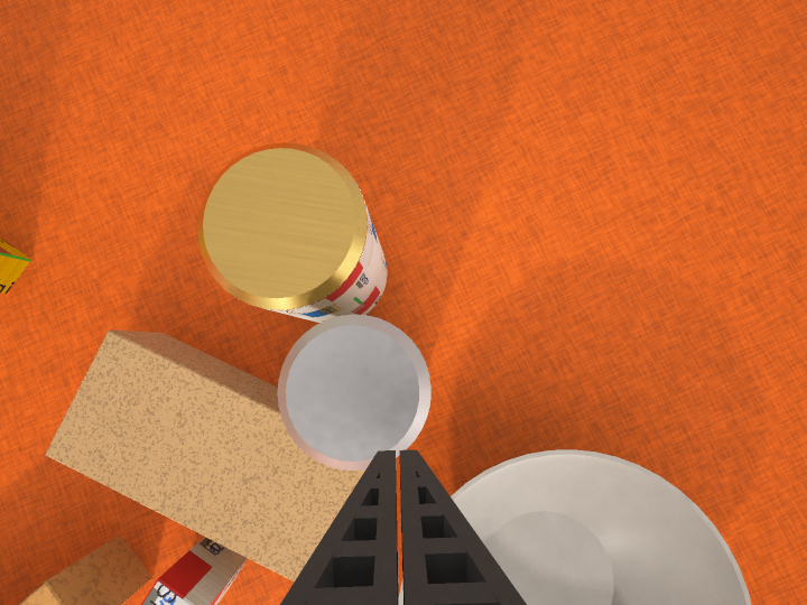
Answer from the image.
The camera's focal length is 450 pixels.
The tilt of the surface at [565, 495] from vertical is 49 degrees.
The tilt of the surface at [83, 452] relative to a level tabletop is 0 degrees.
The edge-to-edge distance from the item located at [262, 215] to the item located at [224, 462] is 4.8 cm.
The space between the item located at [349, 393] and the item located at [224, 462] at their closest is 1.0 cm.
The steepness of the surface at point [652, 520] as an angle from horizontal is 46 degrees.
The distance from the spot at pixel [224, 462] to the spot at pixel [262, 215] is 13.4 cm.
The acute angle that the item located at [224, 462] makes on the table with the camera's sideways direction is 25 degrees.
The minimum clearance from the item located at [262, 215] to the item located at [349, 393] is 0.9 cm.
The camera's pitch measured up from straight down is 6 degrees.
